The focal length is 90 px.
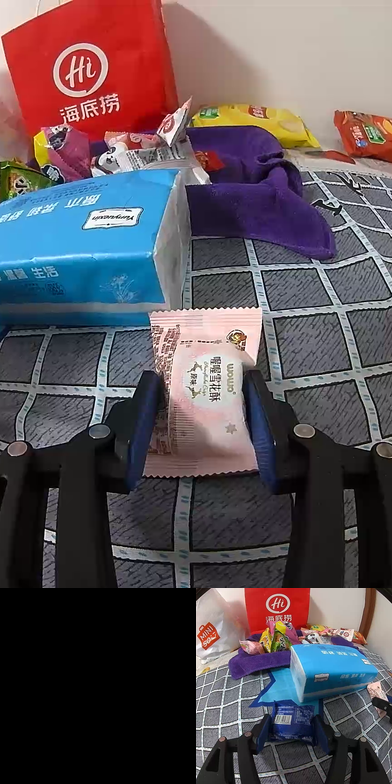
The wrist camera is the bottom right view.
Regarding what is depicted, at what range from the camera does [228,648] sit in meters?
0.265

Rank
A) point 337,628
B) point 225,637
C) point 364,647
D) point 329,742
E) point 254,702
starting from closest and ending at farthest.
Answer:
point 329,742
point 254,702
point 225,637
point 364,647
point 337,628

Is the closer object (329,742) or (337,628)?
(329,742)

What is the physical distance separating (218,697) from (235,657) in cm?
9.0

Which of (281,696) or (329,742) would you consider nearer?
(329,742)

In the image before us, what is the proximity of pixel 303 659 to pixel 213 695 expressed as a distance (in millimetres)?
185

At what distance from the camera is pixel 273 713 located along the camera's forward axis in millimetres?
109

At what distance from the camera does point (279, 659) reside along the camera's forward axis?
0.548 ft

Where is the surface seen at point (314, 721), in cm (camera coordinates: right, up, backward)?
(2.4, -4.1, -9.9)

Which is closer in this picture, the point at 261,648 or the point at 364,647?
the point at 261,648

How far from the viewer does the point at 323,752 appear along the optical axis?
0.087 m

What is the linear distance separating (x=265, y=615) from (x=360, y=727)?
0.407m

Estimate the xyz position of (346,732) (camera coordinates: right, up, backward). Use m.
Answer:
(0.074, -0.062, -0.103)

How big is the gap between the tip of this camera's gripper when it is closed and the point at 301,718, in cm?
3.1

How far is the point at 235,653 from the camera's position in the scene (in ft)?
0.853

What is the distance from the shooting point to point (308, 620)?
0.385m

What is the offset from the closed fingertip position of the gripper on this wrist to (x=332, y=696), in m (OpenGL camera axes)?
(0.066, 0.027, -0.017)

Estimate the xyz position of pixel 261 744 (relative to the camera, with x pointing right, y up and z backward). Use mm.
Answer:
(-29, -51, -65)

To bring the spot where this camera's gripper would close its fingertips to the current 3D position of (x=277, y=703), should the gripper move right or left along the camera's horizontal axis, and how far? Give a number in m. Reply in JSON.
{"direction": "left", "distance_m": 0.019}

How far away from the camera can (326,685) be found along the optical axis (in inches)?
4.51

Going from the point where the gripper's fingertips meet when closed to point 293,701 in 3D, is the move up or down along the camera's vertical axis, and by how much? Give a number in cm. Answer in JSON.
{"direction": "up", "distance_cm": 2.1}

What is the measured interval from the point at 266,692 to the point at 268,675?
0.137ft

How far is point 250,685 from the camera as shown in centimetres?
15.7

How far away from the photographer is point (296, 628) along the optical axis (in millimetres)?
313

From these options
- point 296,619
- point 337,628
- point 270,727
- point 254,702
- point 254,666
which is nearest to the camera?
point 270,727

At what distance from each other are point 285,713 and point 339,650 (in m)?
0.135

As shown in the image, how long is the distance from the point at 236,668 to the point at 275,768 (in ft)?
0.598
